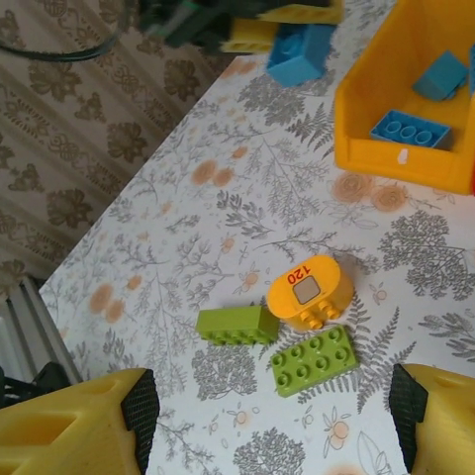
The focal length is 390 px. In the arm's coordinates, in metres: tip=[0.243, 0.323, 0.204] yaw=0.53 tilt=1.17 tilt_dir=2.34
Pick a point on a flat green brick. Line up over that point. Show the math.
Flat green brick: at (314, 359)
Where the gripper would land: (432, 471)
Error right in the image ≈ -0.062 m
Error up in the image ≈ 0.074 m
Image right, in the arm's axes = (cos(yaw), sin(yaw)) = (cos(0.53), sin(0.53)) = (0.863, 0.506)
Image up, in the arm's axes = (-sin(yaw), cos(yaw)) = (-0.506, 0.863)
Move = error right × image right + error up × image up = -0.062 × (0.863, 0.506) + 0.074 × (-0.506, 0.863) = (-0.091, 0.032) m
Target = tip + move = (0.243, 0.323) + (-0.091, 0.032) = (0.152, 0.355) m
Distance to move = √((-0.091)² + 0.032²) = 0.096 m
Lined up already (within 0.02 m)? 0.096 ≥ 0.02, so no
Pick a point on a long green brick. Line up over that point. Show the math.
Long green brick: at (237, 324)
Where the gripper would land: (432, 471)
Error right in the image ≈ -0.117 m
Error up in the image ≈ 0.107 m
Image right, in the arm's axes = (cos(yaw), sin(yaw)) = (cos(0.53), sin(0.53)) = (0.863, 0.506)
Image up, in the arm's axes = (-sin(yaw), cos(yaw)) = (-0.506, 0.863)
Move = error right × image right + error up × image up = -0.117 × (0.863, 0.506) + 0.107 × (-0.506, 0.863) = (-0.155, 0.033) m
Target = tip + move = (0.243, 0.323) + (-0.155, 0.033) = (0.088, 0.356) m
Distance to move = √((-0.155)² + 0.033²) = 0.158 m
Lined up already (within 0.02 m)? 0.158 ≥ 0.02, so no
